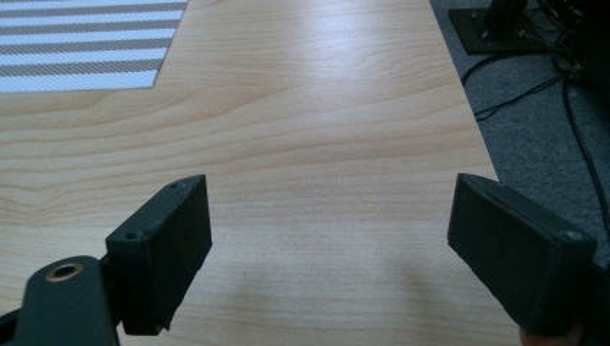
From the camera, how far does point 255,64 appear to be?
0.19m

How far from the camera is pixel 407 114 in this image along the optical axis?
16.0 cm

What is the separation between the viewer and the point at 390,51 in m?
0.19

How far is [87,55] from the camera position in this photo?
0.661 ft

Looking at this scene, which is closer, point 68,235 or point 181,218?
point 181,218

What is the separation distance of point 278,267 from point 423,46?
0.514ft

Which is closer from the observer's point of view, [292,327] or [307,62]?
[292,327]

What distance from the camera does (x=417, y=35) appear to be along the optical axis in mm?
196

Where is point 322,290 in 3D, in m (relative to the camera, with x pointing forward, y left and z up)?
(0.115, -0.007, -0.043)

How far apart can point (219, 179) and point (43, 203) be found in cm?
8.1

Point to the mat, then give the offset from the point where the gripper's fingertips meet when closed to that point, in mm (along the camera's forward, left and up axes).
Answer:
(78, 43), offset (97, 161, 96)

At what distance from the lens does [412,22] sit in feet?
0.67

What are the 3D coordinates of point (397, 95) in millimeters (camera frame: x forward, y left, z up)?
(168, -51, 42)

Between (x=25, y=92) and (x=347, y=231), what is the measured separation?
205mm

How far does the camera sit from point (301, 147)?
15.1cm

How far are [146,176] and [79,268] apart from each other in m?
0.09

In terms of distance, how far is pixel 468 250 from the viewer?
0.287ft

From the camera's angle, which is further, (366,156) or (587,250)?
(366,156)
